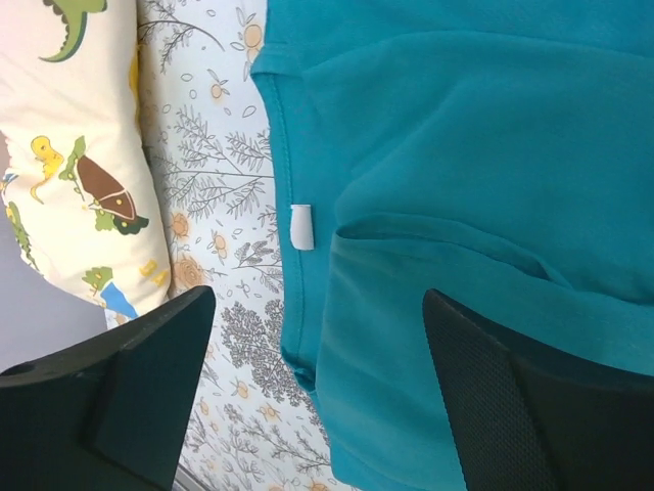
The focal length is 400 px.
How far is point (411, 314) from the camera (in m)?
0.189
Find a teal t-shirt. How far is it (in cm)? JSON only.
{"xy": [460, 154], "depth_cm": 16.1}
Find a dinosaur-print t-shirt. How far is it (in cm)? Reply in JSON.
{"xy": [72, 154], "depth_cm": 26.7}
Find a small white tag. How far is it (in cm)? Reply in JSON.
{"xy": [301, 227], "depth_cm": 22.3}
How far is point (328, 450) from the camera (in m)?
0.268
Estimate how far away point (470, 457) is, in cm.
10.3
